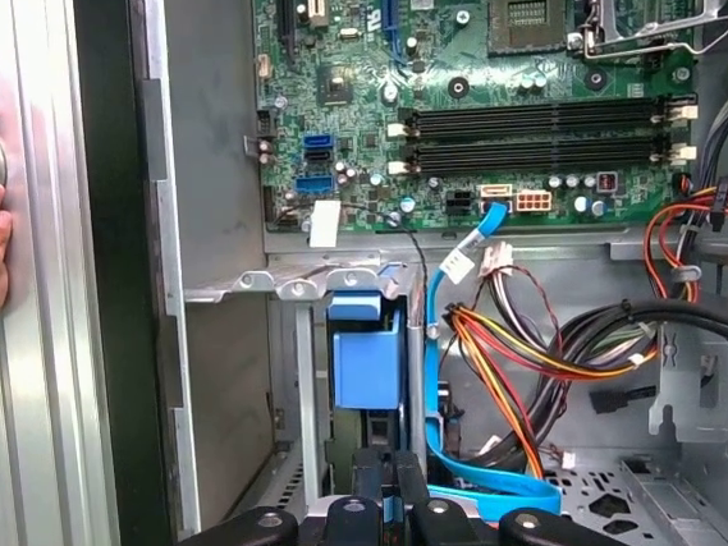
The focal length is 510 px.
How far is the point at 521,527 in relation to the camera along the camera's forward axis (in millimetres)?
102

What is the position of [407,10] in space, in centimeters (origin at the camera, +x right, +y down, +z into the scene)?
(2.5, -15.2, 29.2)

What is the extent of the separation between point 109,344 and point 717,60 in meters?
0.335

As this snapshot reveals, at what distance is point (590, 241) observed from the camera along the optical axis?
0.983 ft

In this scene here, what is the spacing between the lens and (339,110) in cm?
30.2

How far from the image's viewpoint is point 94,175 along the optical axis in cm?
15.9

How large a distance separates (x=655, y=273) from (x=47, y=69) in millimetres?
408

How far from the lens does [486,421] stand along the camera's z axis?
0.323m

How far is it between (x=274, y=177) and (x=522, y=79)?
0.503 ft

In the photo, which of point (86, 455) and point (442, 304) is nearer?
point (442, 304)

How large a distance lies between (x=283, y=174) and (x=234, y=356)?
11.3 cm

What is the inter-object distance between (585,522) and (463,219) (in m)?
0.174

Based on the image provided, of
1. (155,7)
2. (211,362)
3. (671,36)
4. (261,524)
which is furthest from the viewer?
(671,36)

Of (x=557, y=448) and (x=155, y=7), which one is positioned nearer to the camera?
(x=155, y=7)

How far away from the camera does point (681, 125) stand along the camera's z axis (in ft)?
0.899

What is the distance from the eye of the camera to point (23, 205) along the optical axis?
0.355 meters

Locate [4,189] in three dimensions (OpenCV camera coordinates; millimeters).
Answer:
(-253, -59, 348)

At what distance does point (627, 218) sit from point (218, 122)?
231 mm

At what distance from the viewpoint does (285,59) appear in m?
0.302

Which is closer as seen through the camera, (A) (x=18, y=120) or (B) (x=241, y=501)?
(B) (x=241, y=501)

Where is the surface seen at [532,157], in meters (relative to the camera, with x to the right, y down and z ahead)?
(0.094, -0.065, 0.285)

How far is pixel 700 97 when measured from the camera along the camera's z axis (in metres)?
0.284

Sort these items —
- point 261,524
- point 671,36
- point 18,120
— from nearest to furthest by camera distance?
point 261,524
point 671,36
point 18,120
